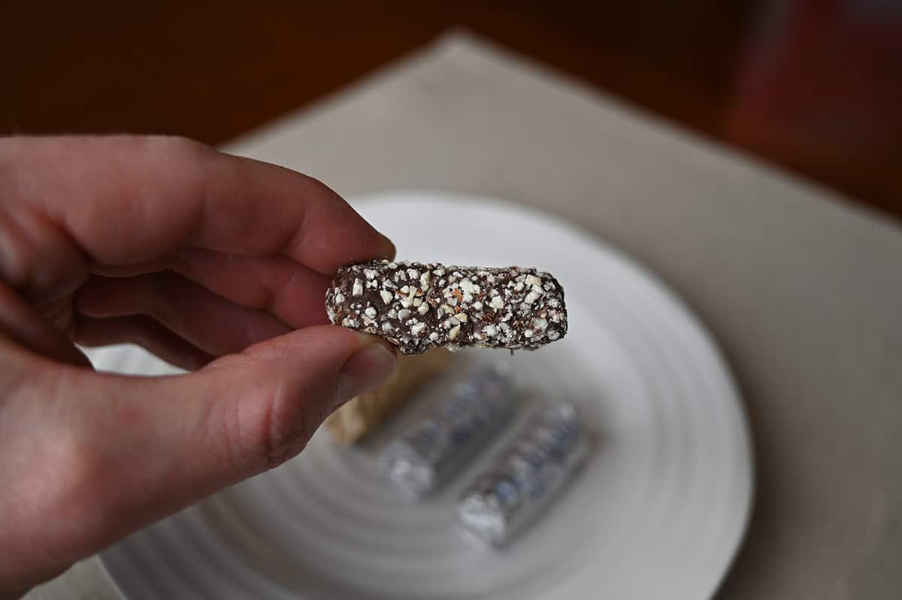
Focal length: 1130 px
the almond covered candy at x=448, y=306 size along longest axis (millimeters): 44
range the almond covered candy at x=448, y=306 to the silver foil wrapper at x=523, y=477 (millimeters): 52
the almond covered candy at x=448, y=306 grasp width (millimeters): 15
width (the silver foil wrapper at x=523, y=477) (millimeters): 14
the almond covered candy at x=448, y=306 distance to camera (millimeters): 209
